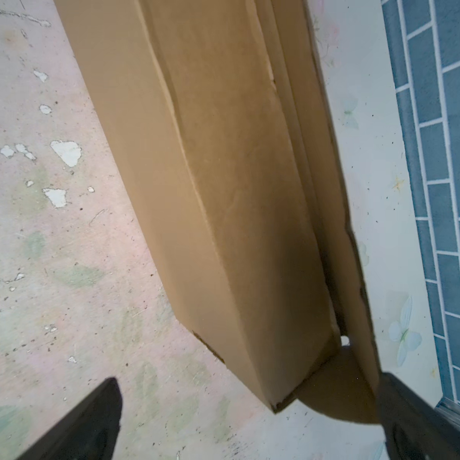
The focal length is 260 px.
Move the end effector until it points at the cardboard seen at (x=175, y=64) — how far in each direction, sideways and vertical? Answer: 0.9 in left and 3.9 in up
Along the gripper's axis, how far is the cardboard seen at (x=175, y=64) ahead of the jaws? Answer: about 1.9 in
